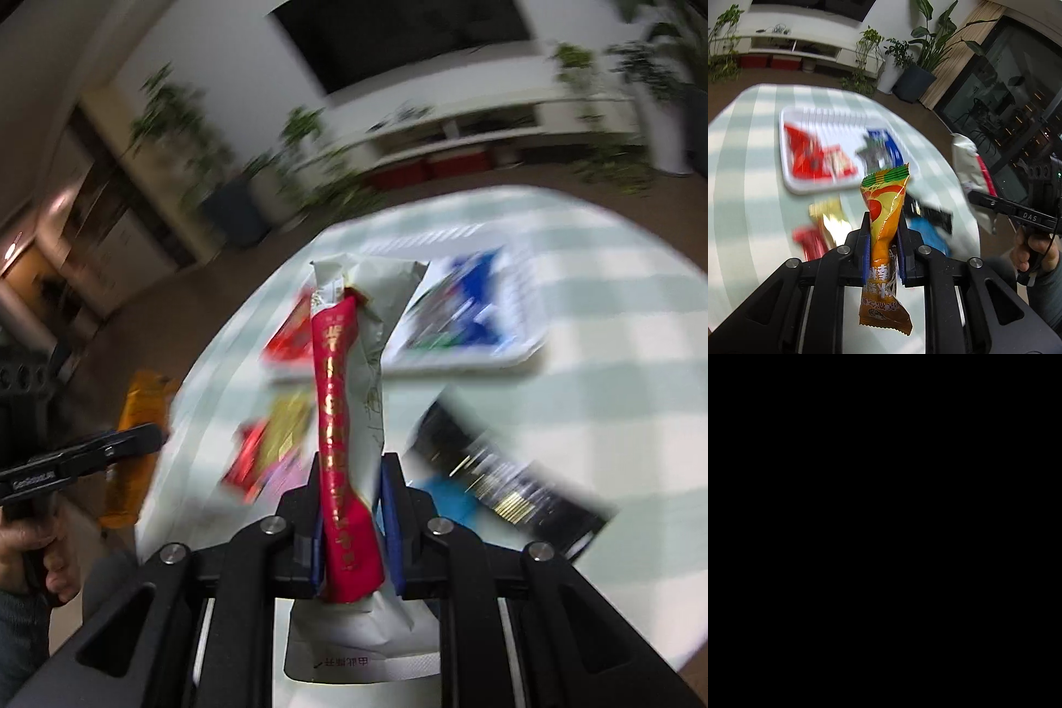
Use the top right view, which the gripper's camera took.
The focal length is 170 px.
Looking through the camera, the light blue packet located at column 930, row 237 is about 29.2 cm away.
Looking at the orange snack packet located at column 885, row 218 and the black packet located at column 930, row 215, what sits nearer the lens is the orange snack packet.
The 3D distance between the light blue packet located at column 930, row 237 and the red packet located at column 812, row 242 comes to 20.4 cm.
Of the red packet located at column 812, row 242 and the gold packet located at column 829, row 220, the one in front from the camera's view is the red packet.
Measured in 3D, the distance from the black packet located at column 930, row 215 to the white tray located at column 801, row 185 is 25.0 cm.
